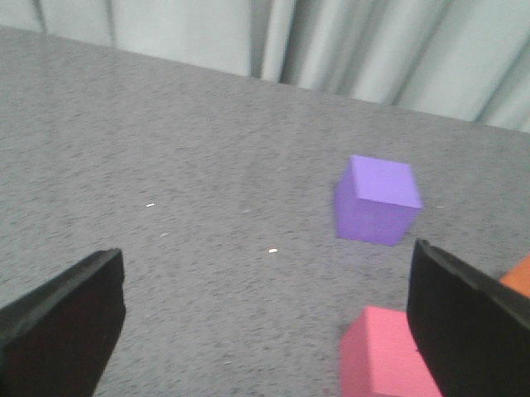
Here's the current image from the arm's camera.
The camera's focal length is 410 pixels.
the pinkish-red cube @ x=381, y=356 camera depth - 27 centimeters
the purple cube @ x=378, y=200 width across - 9 centimeters
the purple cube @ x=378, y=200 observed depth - 37 centimeters
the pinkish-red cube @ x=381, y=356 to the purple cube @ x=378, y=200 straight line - 14 centimeters
